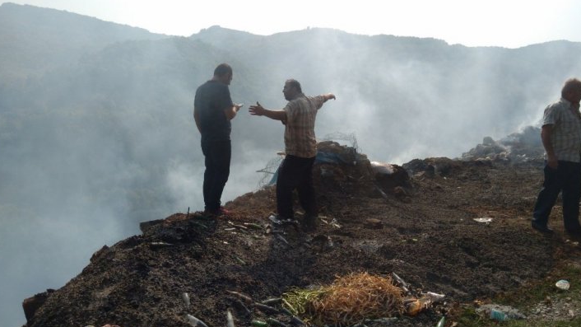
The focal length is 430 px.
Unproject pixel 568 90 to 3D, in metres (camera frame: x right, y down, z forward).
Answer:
(3.18, -0.84, 4.88)

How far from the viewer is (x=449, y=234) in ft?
16.6

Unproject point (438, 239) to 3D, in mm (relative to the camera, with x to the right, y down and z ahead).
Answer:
(1686, 864, 4862)

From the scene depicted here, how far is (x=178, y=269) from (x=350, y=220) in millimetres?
3116

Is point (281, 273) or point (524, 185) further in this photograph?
point (524, 185)

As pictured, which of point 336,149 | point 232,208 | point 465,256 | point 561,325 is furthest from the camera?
point 336,149

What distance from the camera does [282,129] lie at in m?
27.4

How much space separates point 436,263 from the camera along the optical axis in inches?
166

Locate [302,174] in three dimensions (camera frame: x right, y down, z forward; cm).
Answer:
(15, 14, 545)

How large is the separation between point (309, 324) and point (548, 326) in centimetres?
165

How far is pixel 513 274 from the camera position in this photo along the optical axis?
400cm

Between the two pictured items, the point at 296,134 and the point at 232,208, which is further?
the point at 232,208

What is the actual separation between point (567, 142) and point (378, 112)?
27913 millimetres

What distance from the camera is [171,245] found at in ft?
13.2

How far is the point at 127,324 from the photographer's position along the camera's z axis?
2791 mm

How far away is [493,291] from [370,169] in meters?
4.69

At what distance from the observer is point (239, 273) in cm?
373

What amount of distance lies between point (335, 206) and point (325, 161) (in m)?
1.44

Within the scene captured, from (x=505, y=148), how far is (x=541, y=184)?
799 centimetres

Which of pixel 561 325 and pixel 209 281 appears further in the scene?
pixel 209 281

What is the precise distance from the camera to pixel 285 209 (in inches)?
213

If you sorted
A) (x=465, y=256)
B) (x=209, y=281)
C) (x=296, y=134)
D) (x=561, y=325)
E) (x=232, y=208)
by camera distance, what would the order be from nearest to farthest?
1. (x=561, y=325)
2. (x=209, y=281)
3. (x=465, y=256)
4. (x=296, y=134)
5. (x=232, y=208)

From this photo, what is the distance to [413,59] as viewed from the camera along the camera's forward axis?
35911 millimetres
